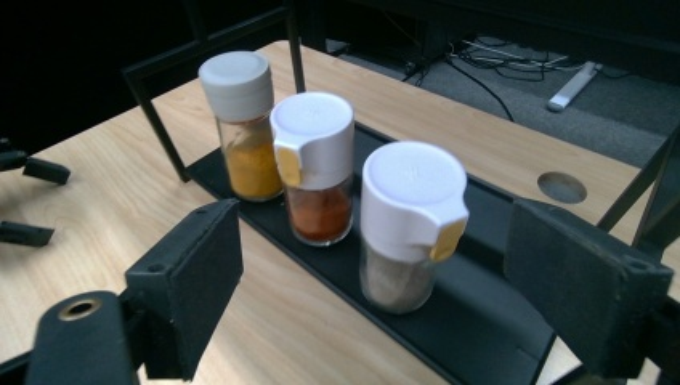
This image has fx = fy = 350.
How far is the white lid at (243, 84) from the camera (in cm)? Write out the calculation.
Physical size ≈ 5.2 cm
Opposite edges: (205, 92), (270, 79)
Size in pixels = sqrt((270 - 205)^2 + (92 - 79)^2) = 66 px
Depth = focal length * physical size / size in pixels = 350 * 5.2 / 66 = 27.6 cm
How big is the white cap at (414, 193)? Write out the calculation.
Physical size ≈ 7.4 cm
Opposite edges: (414, 141), (414, 260)
Size in pixels = 260 - 141 = 119 px
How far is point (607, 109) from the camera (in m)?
1.534
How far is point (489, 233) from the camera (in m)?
0.328
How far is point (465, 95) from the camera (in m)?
1.653
